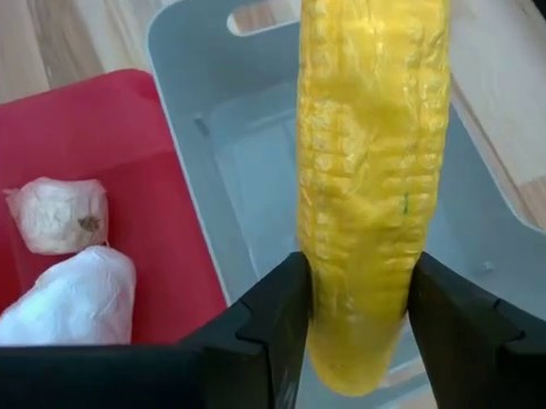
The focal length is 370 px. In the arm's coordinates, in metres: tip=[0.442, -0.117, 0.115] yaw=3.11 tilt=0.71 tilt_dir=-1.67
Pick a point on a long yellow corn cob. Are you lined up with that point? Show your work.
Long yellow corn cob: pixel (373, 159)
Where the gripper would land if it went straight down: (358, 270)
Error right in the image ≈ -0.001 m
Error up in the image ≈ 0.019 m
Image right, in the arm's axes = (cos(yaw), sin(yaw)) = (cos(3.11), sin(3.11)) = (-1.000, 0.032)
Image up, in the arm's axes = (-sin(yaw), cos(yaw)) = (-0.032, -1.000)
Move = error right × image right + error up × image up = -0.001 × (-1.000, 0.032) + 0.019 × (-0.032, -1.000) = (0.000, -0.019) m
Target = tip + move = (0.442, -0.117) + (0.000, -0.019) = (0.442, -0.136) m
Distance to move = √(0.000² + (-0.019)²) = 0.019 m
Lined up (within 0.02 m)? 0.019 < 0.02, so yes
